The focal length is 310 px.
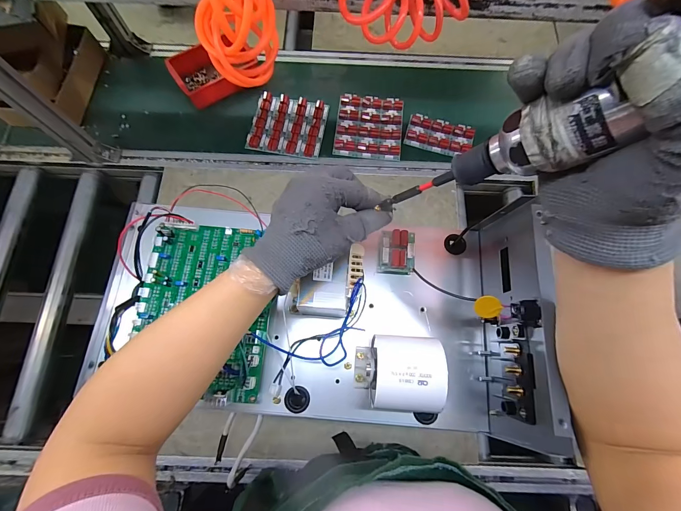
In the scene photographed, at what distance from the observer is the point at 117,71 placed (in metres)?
0.862

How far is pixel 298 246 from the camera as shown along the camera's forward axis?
9.72 inches

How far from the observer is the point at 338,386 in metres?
0.382

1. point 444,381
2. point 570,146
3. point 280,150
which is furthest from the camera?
point 280,150

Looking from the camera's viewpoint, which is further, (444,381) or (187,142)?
(187,142)

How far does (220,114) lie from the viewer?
2.597ft

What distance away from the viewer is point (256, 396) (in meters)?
0.364

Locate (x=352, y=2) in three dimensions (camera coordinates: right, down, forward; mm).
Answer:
(16, -346, 422)

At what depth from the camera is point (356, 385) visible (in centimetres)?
38.2

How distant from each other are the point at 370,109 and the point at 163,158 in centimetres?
53.2

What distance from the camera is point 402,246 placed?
40.1 centimetres

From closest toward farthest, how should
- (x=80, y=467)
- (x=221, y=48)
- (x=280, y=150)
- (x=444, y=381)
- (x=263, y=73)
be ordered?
1. (x=80, y=467)
2. (x=444, y=381)
3. (x=221, y=48)
4. (x=263, y=73)
5. (x=280, y=150)

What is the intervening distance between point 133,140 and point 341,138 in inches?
20.63

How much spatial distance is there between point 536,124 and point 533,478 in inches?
26.90

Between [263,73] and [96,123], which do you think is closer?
[263,73]

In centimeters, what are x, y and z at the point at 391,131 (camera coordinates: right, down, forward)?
(12.7, -30.9, 77.1)

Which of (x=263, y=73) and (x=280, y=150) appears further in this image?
(x=280, y=150)

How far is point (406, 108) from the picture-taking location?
2.631 feet

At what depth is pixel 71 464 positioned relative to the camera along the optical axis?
0.658 ft

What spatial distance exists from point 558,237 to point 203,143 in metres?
0.793

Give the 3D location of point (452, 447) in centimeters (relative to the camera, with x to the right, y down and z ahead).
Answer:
(21.5, 36.8, 59.1)

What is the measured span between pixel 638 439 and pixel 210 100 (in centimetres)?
95.7

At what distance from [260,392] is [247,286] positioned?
0.197 m
